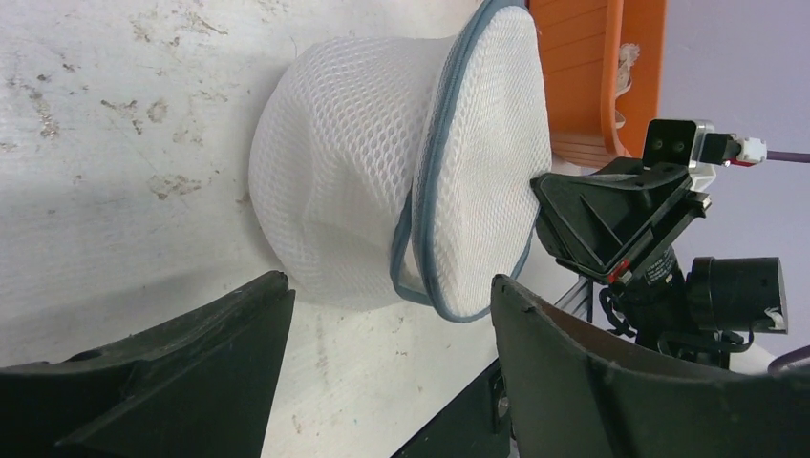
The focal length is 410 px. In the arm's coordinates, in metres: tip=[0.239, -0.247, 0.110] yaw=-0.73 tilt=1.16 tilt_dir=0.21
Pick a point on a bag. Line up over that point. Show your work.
Bag: pixel (343, 172)
Where the gripper would land: (235, 260)
Gap right in the image ~ 0.001 m
Gap up in the image ~ 0.040 m
Image right, in the arm's axes = (cos(yaw), sin(yaw)) = (cos(-0.73), sin(-0.73)) = (0.745, -0.667)
Image up, in the arm's axes = (-sin(yaw), cos(yaw)) = (0.667, 0.745)
Move = gap right * image right + gap up * image up = 0.001 * (0.745, -0.667) + 0.040 * (0.667, 0.745) = (0.027, 0.029) m
New position = tip + move = (0.239, -0.247) + (0.027, 0.029) = (0.266, -0.218) m
Distance to move = sqrt(0.027**2 + 0.029**2) = 0.040 m
Lined up to begin with (within 0.02 m)? 0.040 >= 0.02, so no
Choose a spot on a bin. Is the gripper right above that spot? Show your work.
Bin: pixel (573, 57)
Where the gripper would land: (235, 260)
Gap right in the image ~ 0.316 m
Gap up in the image ~ 0.179 m
Image right, in the arm's axes = (cos(yaw), sin(yaw)) = (cos(-0.73), sin(-0.73)) = (0.745, -0.667)
Image up, in the arm's axes = (-sin(yaw), cos(yaw)) = (0.667, 0.745)
Move = gap right * image right + gap up * image up = 0.316 * (0.745, -0.667) + 0.179 * (0.667, 0.745) = (0.355, -0.077) m
New position = tip + move = (0.239, -0.247) + (0.355, -0.077) = (0.594, -0.324) m
Distance to move = sqrt(0.355**2 + (-0.077)**2) = 0.363 m
Lined up (within 0.02 m)? 0.363 >= 0.02, so no
